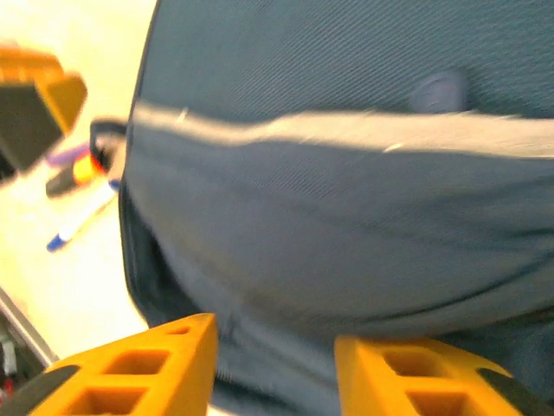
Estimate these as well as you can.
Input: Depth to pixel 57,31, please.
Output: Around 468 mm.
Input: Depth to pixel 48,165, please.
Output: Around 416 mm.
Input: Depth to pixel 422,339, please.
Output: Around 74 mm.
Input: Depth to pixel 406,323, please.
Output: Around 69 mm.
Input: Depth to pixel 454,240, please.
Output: Around 64 mm.
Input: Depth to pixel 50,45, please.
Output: Around 475 mm.
